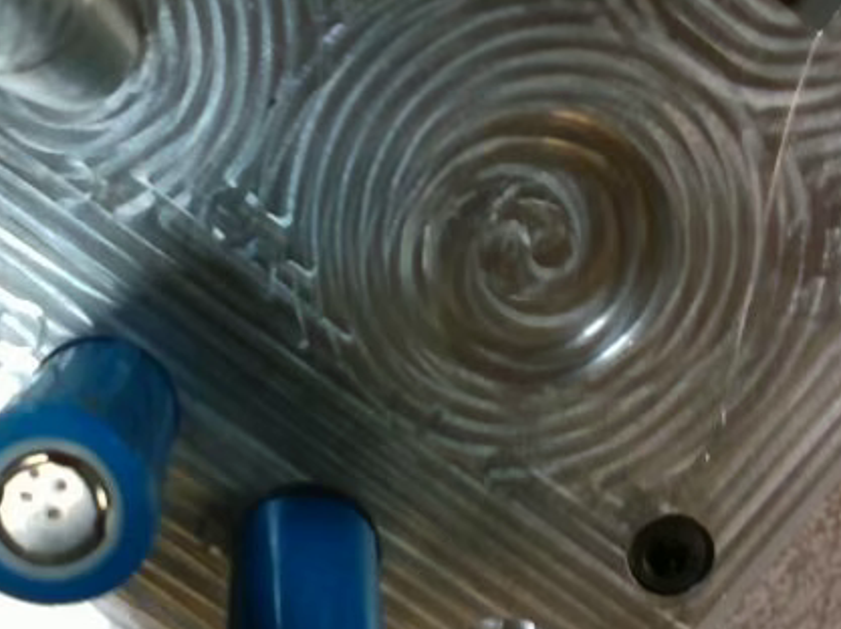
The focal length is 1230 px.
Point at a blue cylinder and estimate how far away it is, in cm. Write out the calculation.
Location: (57, 484)
Endpoints: (5, 409), (150, 546)
Size in the image = √((150 − 5)² + (546 − 409)²) = 199 px
True size ≈ 1.7 cm
Distance = focal length × true size ÷ size in the image = 1230 × 1.7 ÷ 199 = 10.5 cm
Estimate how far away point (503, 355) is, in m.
0.15
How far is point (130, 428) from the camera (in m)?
0.11
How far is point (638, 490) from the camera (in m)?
0.15
